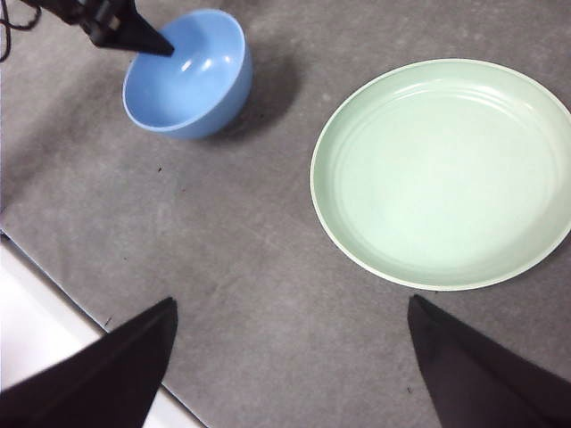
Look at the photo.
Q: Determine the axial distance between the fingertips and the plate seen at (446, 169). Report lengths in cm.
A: 21.5 cm
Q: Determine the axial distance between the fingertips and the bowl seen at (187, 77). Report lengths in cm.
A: 35.8 cm
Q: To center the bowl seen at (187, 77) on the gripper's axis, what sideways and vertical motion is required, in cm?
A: 11.4 cm to the left, then 5.1 cm up
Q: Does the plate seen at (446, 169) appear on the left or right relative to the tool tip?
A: right
